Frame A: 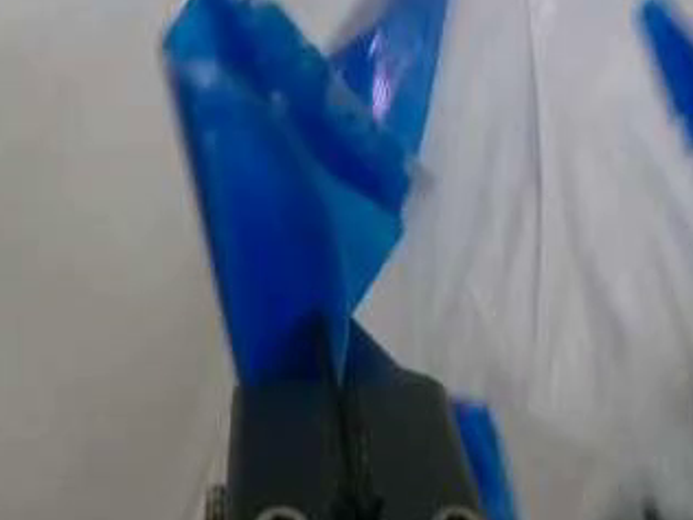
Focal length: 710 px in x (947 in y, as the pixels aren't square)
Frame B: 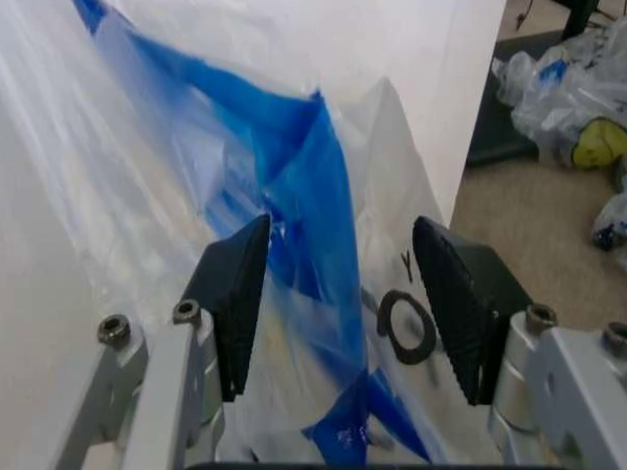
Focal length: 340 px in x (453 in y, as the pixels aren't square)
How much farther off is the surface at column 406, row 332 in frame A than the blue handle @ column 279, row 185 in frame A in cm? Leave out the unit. 44.7
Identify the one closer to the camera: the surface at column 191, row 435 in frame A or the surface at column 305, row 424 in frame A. surface at column 305, row 424 in frame A
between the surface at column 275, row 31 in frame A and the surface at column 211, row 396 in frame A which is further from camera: surface at column 211, row 396 in frame A
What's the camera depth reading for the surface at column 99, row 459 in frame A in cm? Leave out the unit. 52.5
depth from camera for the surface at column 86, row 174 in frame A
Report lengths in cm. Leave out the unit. 44.4
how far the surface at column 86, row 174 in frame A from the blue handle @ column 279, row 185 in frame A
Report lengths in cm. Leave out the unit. 35.1
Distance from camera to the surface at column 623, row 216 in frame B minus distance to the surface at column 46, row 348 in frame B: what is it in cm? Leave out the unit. 40.3
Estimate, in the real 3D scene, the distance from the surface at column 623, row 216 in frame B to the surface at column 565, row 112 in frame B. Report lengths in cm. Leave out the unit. 21.6
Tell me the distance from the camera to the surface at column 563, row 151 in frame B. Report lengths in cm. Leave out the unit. 80.8
